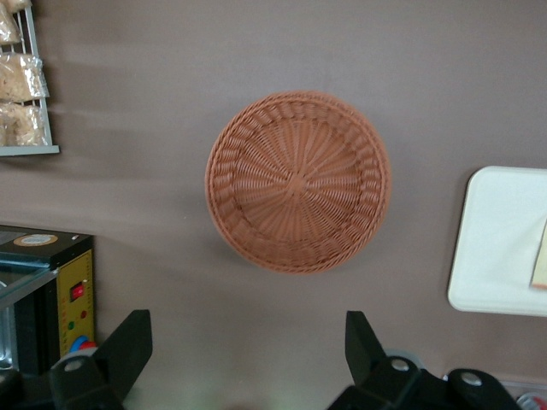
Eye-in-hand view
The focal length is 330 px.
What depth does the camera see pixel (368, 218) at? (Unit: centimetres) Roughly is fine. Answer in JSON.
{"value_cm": 54}
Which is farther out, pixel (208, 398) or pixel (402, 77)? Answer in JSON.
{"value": "pixel (208, 398)"}
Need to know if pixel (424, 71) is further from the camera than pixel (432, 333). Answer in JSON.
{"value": false}
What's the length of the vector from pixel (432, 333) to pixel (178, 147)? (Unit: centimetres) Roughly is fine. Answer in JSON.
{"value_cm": 58}
